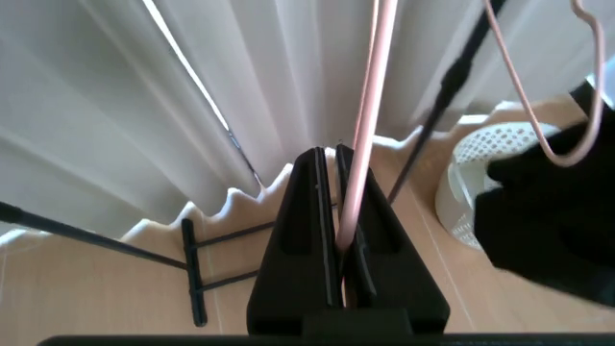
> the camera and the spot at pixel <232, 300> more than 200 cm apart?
No.
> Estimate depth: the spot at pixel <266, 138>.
94 cm.
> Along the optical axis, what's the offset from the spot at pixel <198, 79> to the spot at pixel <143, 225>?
61 cm.
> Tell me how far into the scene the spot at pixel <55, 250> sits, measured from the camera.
125 cm.
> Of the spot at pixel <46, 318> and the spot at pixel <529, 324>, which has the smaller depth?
The spot at pixel <529, 324>.
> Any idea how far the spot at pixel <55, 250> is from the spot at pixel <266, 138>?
102 cm.
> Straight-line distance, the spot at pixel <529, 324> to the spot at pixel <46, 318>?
167 cm.
